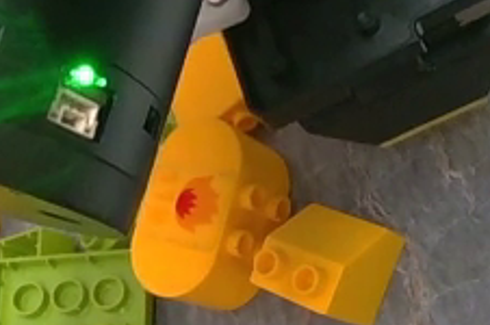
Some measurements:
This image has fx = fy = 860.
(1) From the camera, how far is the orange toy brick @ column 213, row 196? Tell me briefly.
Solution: About 0.284 metres from the camera.
